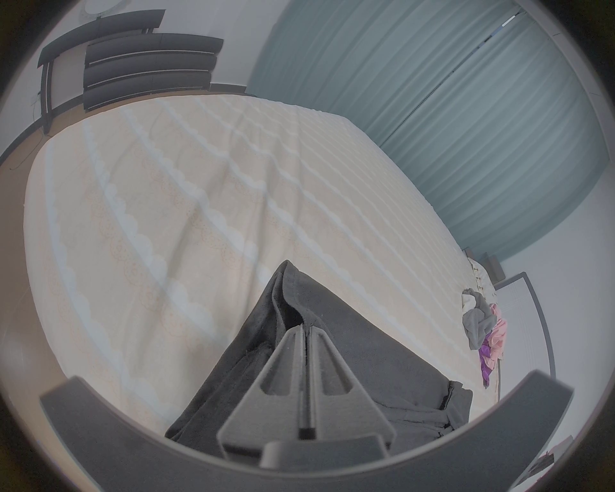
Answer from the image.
> Estimate the distance that separates the spot at pixel (237, 275) and the spot at pixel (228, 277). Give it in inches.
0.3
> From where this photo was taken, how far away is the spot at pixel (228, 277), in inches?
5.7
> Let me know the depth of the spot at pixel (458, 204). Give it in inches.
44.2
